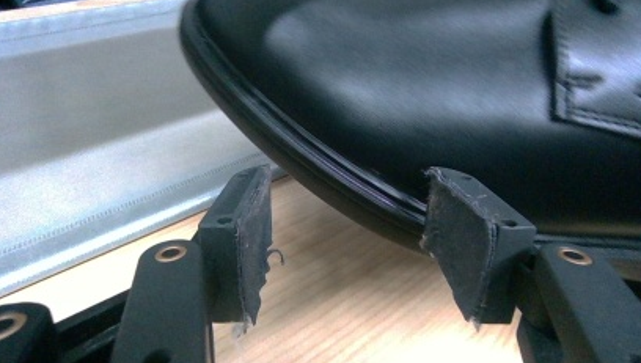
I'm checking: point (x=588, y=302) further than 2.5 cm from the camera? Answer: Yes
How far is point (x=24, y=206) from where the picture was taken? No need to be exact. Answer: Around 20 cm
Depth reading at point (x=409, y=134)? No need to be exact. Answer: Around 12 cm
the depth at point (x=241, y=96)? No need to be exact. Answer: Around 12 cm
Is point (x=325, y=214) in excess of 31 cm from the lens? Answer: No
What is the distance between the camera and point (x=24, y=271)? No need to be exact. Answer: Around 17 cm
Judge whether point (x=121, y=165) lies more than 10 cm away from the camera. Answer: Yes
